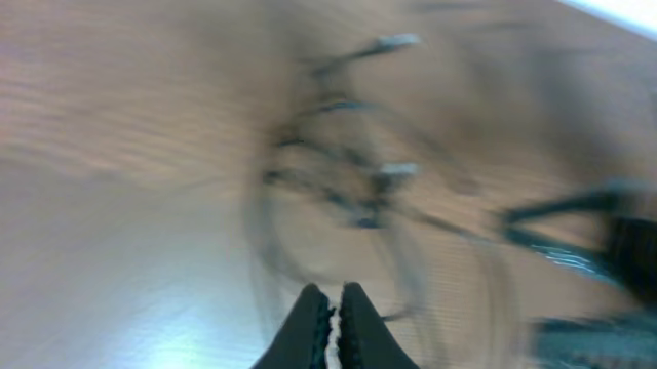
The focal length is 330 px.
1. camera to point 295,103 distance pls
It's about 33.4 cm away.
